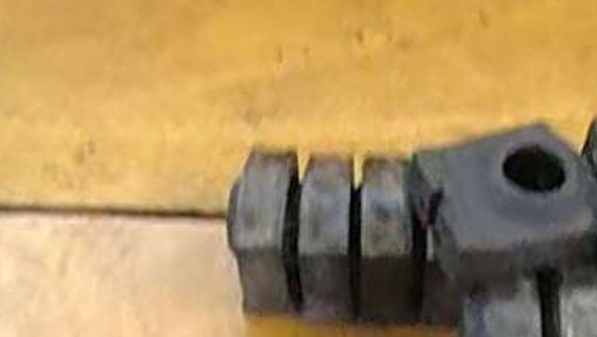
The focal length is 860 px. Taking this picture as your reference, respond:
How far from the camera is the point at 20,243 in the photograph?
1317mm

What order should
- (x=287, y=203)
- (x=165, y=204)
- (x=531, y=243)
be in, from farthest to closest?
(x=165, y=204), (x=287, y=203), (x=531, y=243)

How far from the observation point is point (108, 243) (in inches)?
51.00

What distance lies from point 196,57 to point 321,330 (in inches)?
24.94

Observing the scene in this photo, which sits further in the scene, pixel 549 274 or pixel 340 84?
pixel 340 84

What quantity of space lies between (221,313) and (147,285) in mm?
133

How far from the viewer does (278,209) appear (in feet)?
3.506

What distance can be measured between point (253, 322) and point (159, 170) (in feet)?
1.132

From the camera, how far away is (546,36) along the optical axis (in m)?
1.561

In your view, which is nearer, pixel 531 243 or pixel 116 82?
pixel 531 243

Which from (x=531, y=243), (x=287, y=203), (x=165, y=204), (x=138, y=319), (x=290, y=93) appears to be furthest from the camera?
(x=290, y=93)

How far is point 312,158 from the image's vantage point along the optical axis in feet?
3.701

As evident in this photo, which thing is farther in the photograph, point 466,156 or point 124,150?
point 124,150

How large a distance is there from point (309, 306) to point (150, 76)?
24.64 inches

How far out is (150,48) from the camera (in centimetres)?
162.4

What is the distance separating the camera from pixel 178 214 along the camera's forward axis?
4.308 ft

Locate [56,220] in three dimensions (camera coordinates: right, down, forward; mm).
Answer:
(-379, 81, 1346)

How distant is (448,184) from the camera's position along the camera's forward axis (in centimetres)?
96.7

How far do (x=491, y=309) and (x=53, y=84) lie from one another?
948 millimetres

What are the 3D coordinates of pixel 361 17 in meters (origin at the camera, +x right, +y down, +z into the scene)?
(0.120, -0.286, 1.634)

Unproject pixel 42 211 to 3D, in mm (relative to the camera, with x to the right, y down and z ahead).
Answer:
(-405, 67, 1361)

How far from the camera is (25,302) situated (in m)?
1.230

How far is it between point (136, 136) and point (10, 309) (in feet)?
1.169
